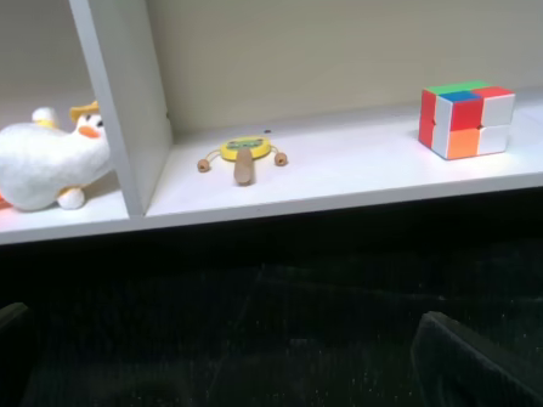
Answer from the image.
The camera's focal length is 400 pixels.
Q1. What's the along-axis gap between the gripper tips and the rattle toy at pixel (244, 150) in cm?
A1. 28.0 centimeters in the pointing direction.

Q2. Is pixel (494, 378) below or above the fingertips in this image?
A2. Pixel (494, 378) appears below the fingertips in the image.

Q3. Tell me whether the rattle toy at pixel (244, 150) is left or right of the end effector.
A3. Right, as far as I can tell.

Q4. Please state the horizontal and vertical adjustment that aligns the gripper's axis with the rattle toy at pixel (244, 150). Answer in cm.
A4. Shift 1.3 centimeters right and 7.1 centimeters down.

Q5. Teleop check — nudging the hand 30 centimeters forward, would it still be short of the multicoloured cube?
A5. no

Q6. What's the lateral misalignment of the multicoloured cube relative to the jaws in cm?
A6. From here, 18.5 centimeters right.

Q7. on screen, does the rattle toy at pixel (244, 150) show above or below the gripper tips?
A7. The rattle toy at pixel (244, 150) appears above the gripper tips in the photo.

